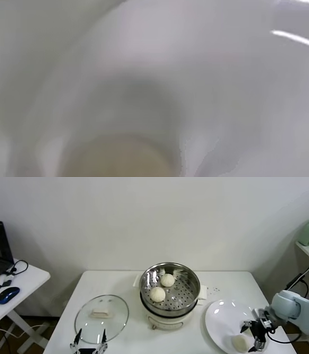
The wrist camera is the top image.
Camera distance of the surface at <240, 154> in centimetres? Number only.

27.1

Estimate how far from the lens the surface at <79, 65> is. Use centimetres. Number only.

25.4

Give me the direct distance from the surface at <203, 65> to the surface at <155, 50>. Use centimetres. Number only.

3.6

What's the camera depth reading for the surface at <155, 50> in centimetres? Number only.

27.1

please estimate depth for the surface at <10, 5>
Use centimetres. Number only.

28.0

Estimate how far from the lens the surface at <203, 65> is. Use centimetres. Number only.

27.7

How far is the surface at <240, 154> located from the surface at <121, 34> in centimetres? Number only.

12.0

